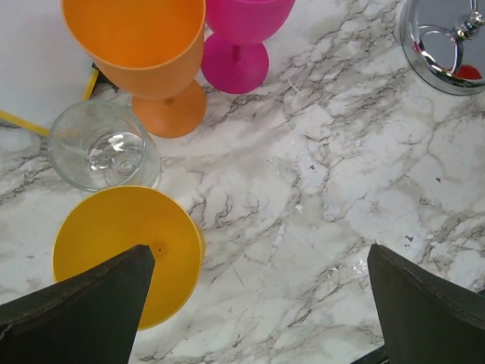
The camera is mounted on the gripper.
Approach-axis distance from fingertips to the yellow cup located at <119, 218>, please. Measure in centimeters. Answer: 6.4
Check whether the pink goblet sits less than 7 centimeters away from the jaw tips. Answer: no
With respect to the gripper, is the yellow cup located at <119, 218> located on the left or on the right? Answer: left
